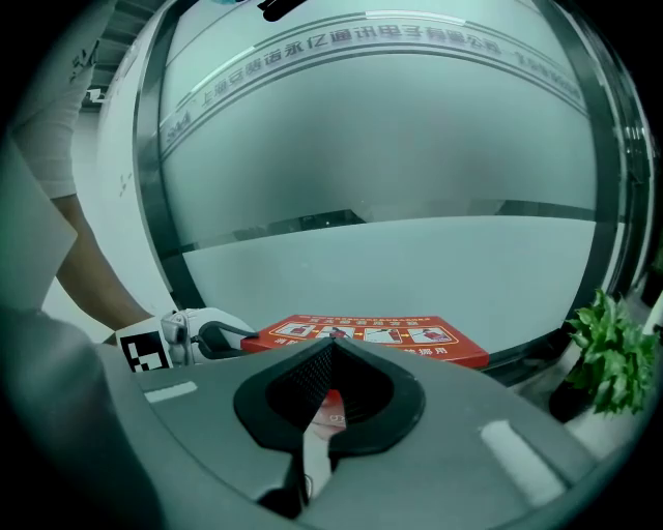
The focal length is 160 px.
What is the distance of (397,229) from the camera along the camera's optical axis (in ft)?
1.232

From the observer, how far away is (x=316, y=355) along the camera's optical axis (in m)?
0.084

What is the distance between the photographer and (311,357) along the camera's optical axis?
0.262 ft

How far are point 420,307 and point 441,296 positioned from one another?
0.247ft

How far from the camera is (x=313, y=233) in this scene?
41.9 cm

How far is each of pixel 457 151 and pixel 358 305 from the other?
506 mm

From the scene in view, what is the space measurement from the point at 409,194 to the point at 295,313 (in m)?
0.508

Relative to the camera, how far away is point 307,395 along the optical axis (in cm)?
7.3

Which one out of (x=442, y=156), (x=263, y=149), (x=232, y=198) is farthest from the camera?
(x=232, y=198)

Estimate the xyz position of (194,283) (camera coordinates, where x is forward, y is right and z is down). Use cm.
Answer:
(59.5, -66.4, 10.3)

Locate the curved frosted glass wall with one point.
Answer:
[394,177]

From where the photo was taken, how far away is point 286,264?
46.8cm

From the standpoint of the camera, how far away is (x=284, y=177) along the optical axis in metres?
0.376

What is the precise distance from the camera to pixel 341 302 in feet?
1.574

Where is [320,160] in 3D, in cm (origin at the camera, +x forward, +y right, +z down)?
(34.7, -3.3, -24.9)

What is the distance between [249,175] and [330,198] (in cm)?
25.3

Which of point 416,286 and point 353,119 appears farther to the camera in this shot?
point 416,286

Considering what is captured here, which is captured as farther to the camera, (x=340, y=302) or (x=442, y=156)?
(x=340, y=302)
